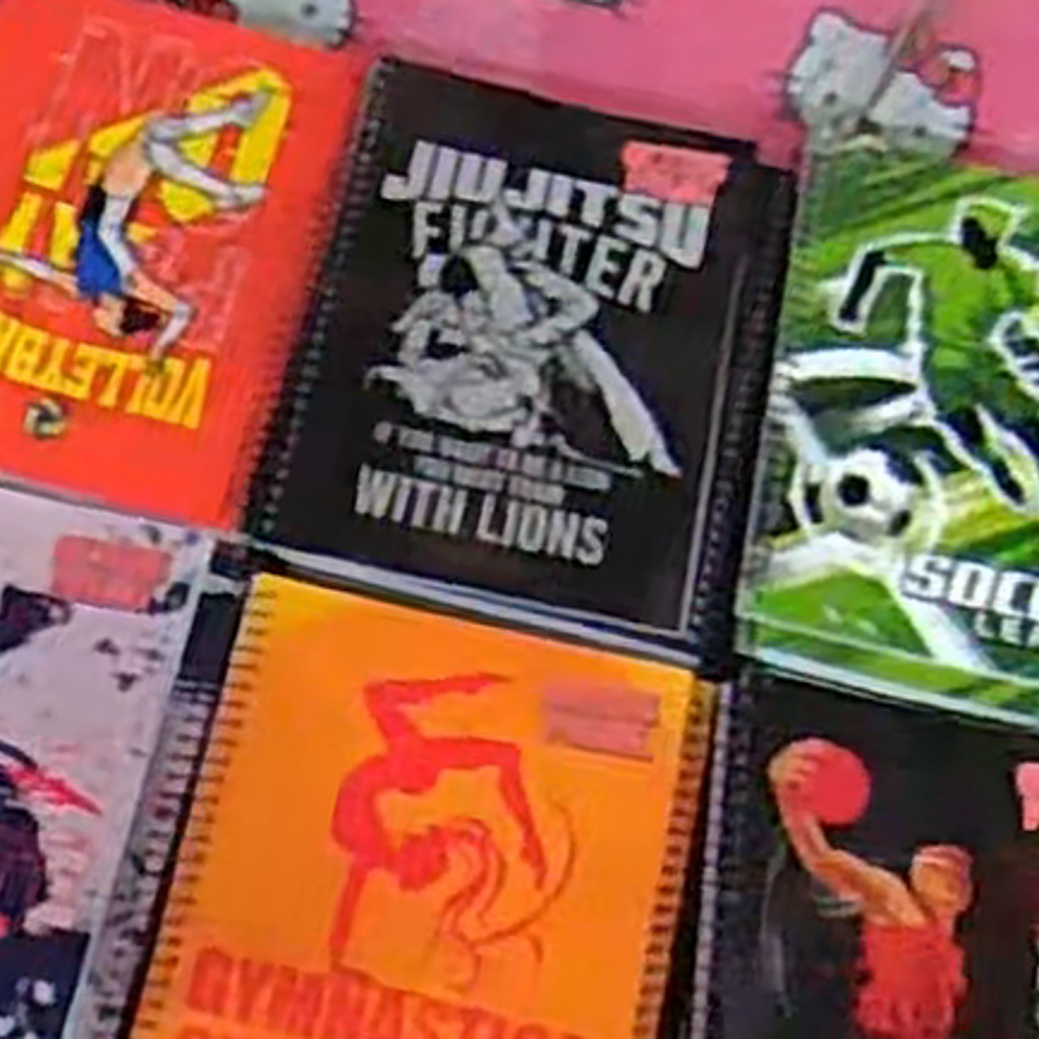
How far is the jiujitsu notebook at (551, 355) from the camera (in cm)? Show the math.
Opposite edges: (594, 108), (476, 605)
Real span ~ 18.1 cm
Span in the image = sqrt((594 - 476)**2 + (605 - 108)**2) = 511 px
Focal length ~ 1670 px
Depth = focal length * real span / span in the image = 1670 * 18.1 / 511 = 59.2 cm
